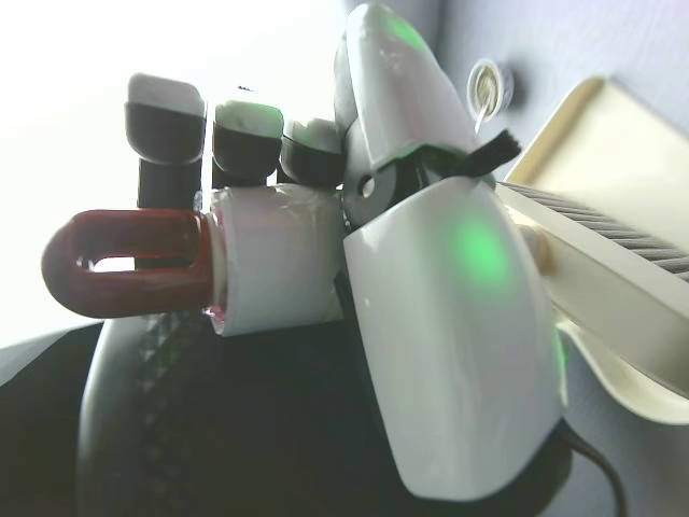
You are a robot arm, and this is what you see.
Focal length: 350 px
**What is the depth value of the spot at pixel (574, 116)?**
It's roughly 20.2 cm from the lens.

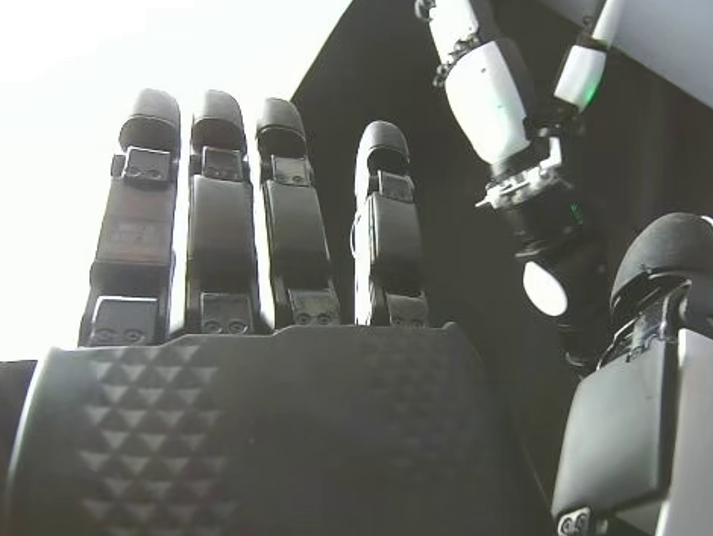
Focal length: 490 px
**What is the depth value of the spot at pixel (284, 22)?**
It's roughly 58.2 cm from the lens.

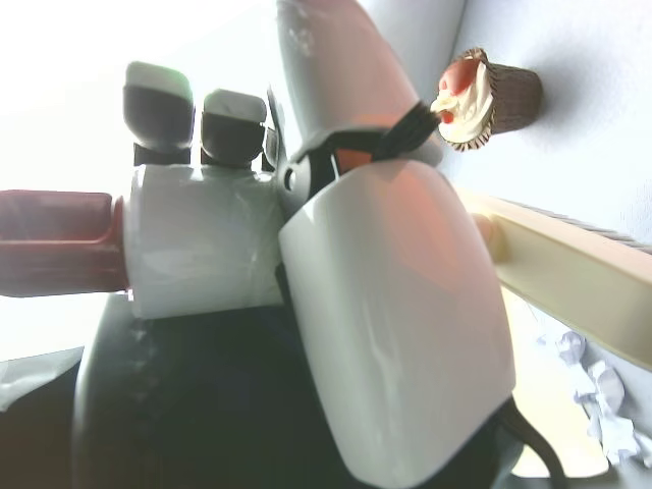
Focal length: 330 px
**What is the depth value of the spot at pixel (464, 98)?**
It's roughly 19.6 cm from the lens.

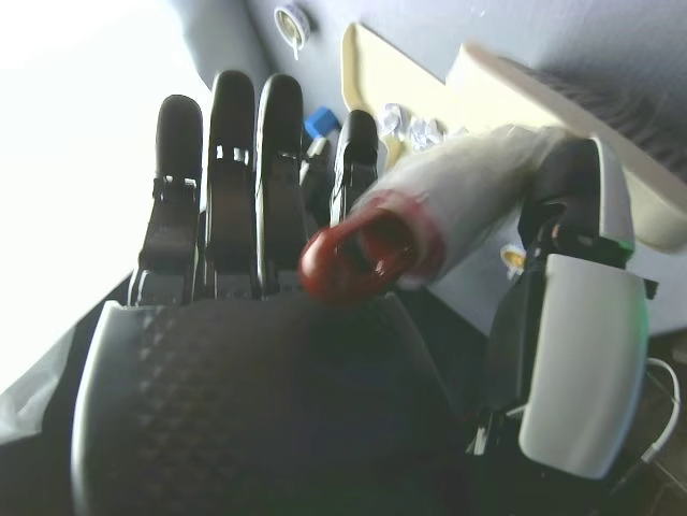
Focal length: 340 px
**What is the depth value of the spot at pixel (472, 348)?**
It's roughly 72.8 cm from the lens.

